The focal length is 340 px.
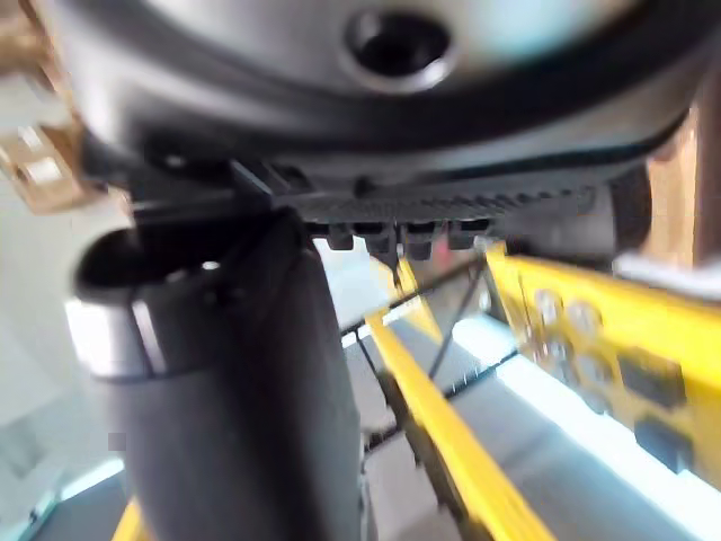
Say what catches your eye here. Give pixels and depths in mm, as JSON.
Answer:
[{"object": "thumbs", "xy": [227, 395], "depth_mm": 50}]

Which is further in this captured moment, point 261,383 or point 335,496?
point 335,496

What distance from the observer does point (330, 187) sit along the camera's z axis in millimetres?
61

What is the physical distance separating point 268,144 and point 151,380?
3.8cm

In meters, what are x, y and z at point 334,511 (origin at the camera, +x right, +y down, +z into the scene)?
(-0.007, 0.050, 0.073)

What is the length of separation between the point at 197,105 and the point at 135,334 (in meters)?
0.03

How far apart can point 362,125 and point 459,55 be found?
0.02 meters

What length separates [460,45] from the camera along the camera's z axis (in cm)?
4.3

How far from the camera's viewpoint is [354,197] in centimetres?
6.4

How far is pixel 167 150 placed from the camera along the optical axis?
5.2cm

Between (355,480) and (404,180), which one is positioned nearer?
(404,180)

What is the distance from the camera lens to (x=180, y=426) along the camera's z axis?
0.05 m

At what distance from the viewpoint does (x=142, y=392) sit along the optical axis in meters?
0.05

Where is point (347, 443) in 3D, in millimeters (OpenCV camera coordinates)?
(-5, 40, 82)

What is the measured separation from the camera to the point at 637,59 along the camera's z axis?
0.04 m

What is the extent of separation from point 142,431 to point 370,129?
56 mm

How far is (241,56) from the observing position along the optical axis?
45mm

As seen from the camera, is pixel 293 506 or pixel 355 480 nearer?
pixel 293 506
